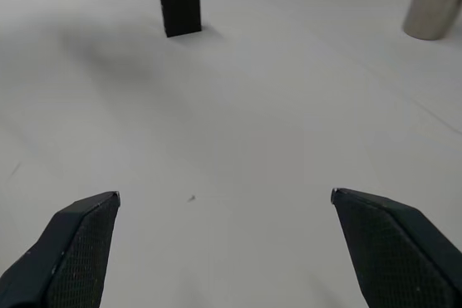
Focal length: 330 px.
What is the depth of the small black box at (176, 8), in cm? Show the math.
Actual size ≈ 4.3 cm
Opposite edges: (162, 10), (199, 5)
Apparent size = √((199 − 162)² + (10 − 5)²) = 37 px
Depth = focal length × actual size ÷ apparent size = 330 × 4.3 ÷ 37 = 38.4 cm
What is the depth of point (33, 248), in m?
0.067
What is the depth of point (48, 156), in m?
0.271
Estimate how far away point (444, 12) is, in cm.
32.7
